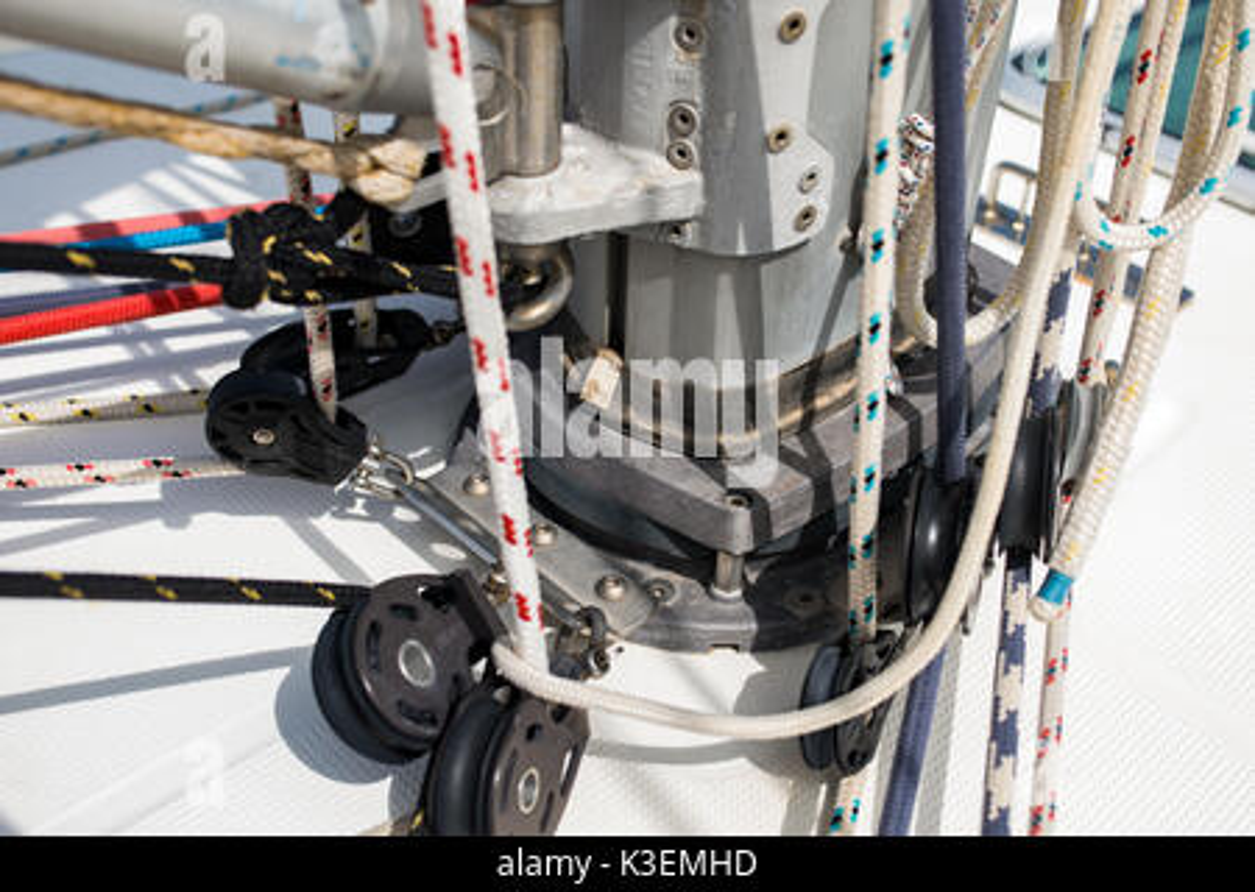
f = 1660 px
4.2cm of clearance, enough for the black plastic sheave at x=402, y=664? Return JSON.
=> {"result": false}
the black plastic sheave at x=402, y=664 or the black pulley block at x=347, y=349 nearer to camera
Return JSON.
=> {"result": "black plastic sheave"}
